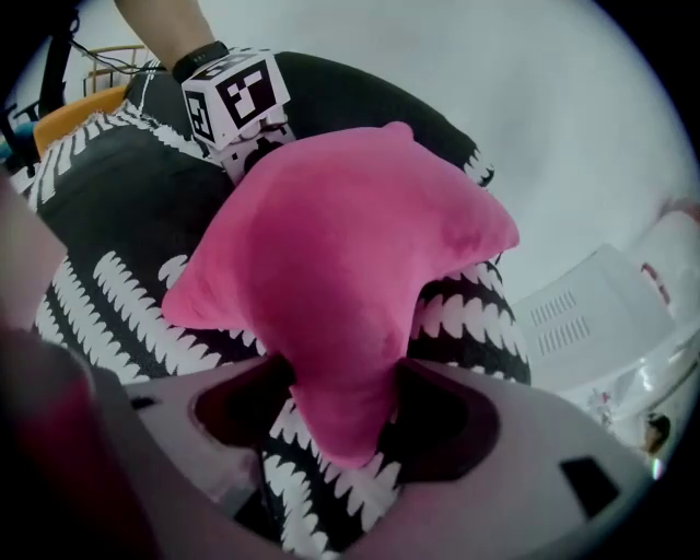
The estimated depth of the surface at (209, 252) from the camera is 8 centimeters.
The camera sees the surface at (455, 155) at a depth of 19 centimeters.
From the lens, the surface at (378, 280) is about 8 centimeters away.
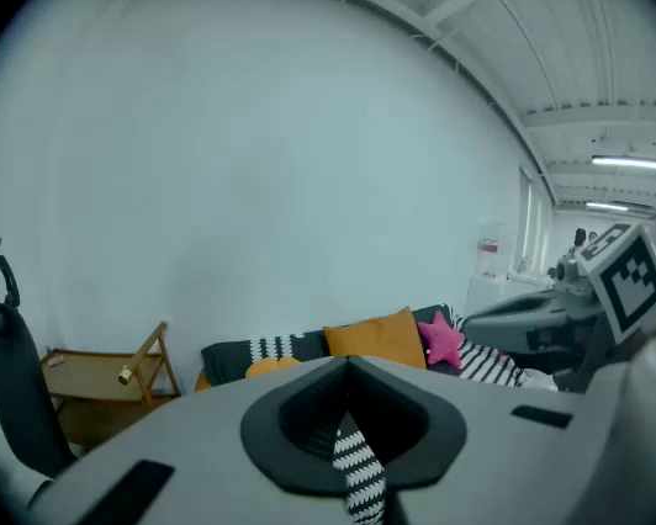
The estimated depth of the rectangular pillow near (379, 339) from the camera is 81 centimeters.
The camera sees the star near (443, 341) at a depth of 93 centimeters.
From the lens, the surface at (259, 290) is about 78 centimeters away.
